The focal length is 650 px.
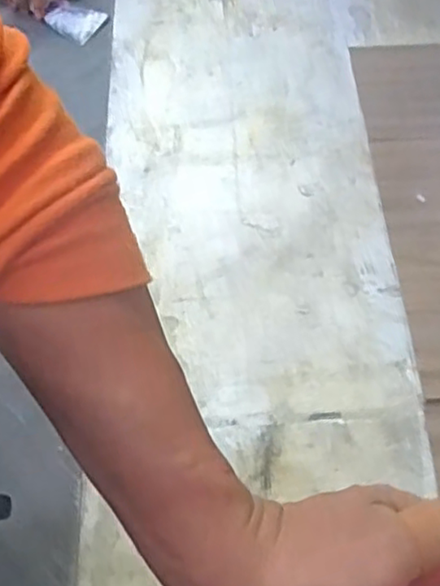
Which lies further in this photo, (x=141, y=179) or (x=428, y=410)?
(x=141, y=179)

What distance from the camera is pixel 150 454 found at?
0.25 meters

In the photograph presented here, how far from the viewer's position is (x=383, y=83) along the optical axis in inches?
30.61

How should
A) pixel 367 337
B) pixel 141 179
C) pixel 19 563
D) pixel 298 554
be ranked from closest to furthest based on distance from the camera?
1. pixel 298 554
2. pixel 19 563
3. pixel 367 337
4. pixel 141 179

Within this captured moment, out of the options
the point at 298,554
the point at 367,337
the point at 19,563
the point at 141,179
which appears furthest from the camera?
the point at 141,179

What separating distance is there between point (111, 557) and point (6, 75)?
0.44m

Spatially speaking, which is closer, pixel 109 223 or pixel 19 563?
pixel 109 223

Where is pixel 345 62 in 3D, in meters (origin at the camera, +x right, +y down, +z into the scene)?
(0.160, -0.295, 0.806)

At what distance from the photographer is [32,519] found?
575mm

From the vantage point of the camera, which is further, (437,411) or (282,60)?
(282,60)

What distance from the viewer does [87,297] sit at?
250 millimetres

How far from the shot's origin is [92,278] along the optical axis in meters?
0.25

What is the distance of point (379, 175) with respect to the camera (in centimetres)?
71.2

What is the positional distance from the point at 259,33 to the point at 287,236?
1.043 ft

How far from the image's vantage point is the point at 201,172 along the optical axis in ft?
2.40

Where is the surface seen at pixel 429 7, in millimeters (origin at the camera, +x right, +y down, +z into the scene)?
(278, -380, 830)

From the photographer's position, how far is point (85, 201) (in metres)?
0.25

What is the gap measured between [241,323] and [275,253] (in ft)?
0.29

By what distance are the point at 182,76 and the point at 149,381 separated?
63.4 centimetres

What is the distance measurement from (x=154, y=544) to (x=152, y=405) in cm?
5.5

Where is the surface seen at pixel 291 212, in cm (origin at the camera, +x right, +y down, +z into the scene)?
(7.8, -8.9, 70.2)

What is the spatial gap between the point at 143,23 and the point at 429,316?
54.4cm

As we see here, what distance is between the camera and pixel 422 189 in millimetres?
698
